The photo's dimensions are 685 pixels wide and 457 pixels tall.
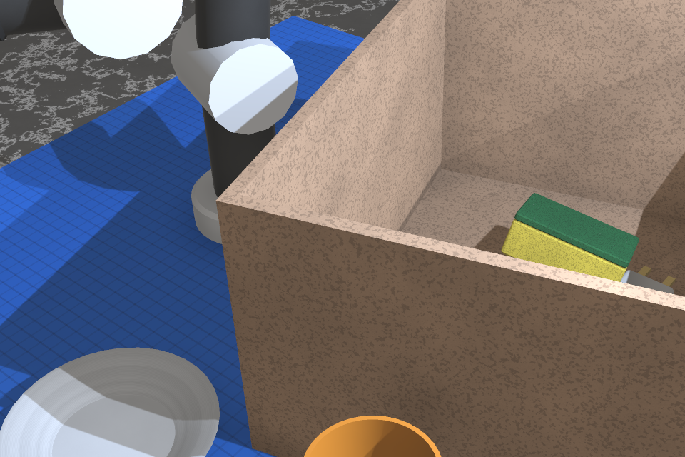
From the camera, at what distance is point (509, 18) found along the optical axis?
83.2 cm

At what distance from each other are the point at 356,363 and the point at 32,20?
30.9 cm

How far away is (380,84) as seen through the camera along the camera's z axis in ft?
2.411

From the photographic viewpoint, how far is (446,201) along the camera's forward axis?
91.0 cm

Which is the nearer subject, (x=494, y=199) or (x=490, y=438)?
(x=490, y=438)

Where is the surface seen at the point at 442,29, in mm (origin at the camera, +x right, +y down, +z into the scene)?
(91, -181, 855)

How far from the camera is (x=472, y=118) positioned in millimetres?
906

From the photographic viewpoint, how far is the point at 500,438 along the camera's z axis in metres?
0.564

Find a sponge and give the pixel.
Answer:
(568, 240)

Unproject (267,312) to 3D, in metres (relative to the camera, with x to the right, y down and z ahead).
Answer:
(-0.047, 0.052, 0.586)

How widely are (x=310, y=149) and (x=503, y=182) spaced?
13.77 inches

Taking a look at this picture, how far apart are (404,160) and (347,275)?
31.3 cm

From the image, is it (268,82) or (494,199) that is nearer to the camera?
(268,82)

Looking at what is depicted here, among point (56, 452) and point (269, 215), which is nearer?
point (269, 215)

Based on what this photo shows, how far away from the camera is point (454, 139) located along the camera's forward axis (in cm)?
92.8

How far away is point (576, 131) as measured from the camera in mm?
868

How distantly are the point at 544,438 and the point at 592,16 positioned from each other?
40.5 cm

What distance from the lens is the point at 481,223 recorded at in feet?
2.887
